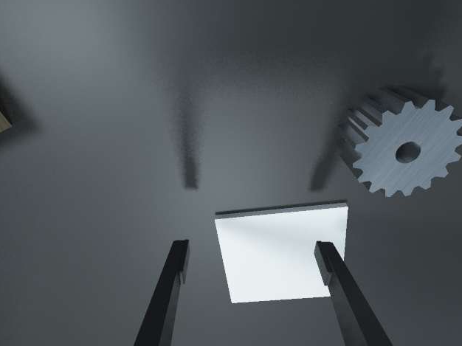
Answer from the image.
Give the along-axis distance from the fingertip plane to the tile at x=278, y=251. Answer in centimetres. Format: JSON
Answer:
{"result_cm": 2.3}
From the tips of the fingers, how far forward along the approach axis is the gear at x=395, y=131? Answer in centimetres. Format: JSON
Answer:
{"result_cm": 0.5}
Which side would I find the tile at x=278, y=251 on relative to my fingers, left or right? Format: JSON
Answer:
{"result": "right"}
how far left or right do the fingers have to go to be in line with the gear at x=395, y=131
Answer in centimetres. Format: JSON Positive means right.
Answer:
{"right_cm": 5.4}
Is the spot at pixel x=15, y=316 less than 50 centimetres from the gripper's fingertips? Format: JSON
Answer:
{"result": true}
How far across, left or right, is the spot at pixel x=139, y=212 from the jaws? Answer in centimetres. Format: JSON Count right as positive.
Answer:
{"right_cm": -6.3}
